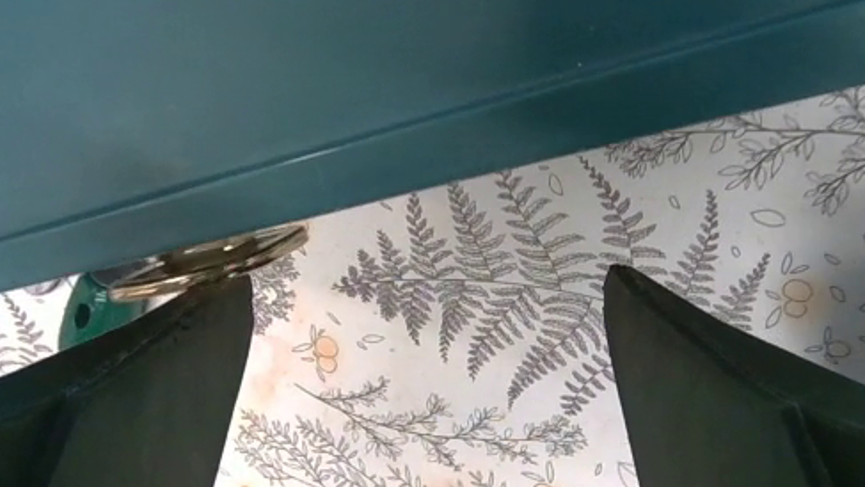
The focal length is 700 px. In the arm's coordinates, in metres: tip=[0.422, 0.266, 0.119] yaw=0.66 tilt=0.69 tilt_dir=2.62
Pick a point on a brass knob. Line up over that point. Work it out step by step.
Brass knob: pixel (205, 265)
Spot straight below the gripper: (521, 181)
Gap right in the picture ≈ -0.041 m
Gap up in the picture ≈ 0.006 m, after correcting for the viewing angle (in raw pixels, the point is below the landing spot)
Picture right, in the arm's axes = (cos(yaw), sin(yaw)) = (cos(0.66), sin(0.66)) = (0.790, 0.613)
Picture up, in the arm's axes = (-sin(yaw), cos(yaw)) = (-0.613, 0.790)
Move = gap right × picture right + gap up × picture up = -0.041 × (0.790, 0.613) + 0.006 × (-0.613, 0.790) = (-0.036, -0.020) m
Goal = tip + move = (0.422, 0.266) + (-0.036, -0.020) = (0.386, 0.246) m
Distance to move = √((-0.036)² + (-0.020)²) = 0.041 m
Lined up already (within 0.02 m)? 0.041 ≥ 0.02, so no
